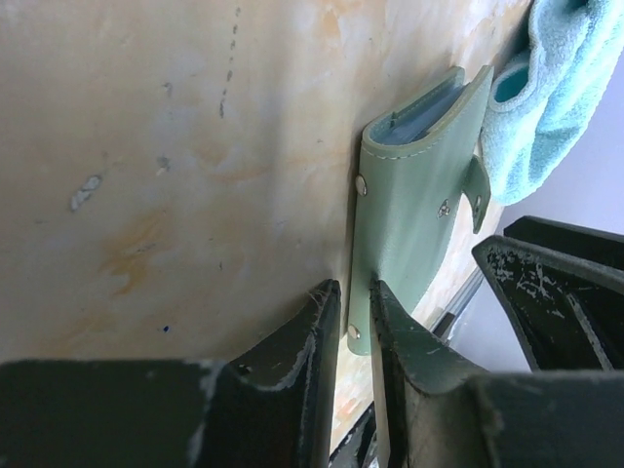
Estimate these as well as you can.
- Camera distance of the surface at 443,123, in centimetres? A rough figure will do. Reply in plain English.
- From the lens, the surface at 443,123 is about 13 cm away.
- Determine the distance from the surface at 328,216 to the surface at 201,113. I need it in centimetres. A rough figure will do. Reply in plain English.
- The distance from the surface at 328,216 to the surface at 201,113 is 6 cm.
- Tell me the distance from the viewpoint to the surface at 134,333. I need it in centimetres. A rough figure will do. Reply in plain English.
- The z-distance from the camera to the surface at 134,333 is 8 cm.
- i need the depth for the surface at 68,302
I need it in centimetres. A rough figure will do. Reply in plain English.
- In camera coordinates, the surface at 68,302 has a depth of 7 cm.
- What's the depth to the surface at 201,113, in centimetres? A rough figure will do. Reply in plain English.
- The distance from the camera to the surface at 201,113 is 7 cm.
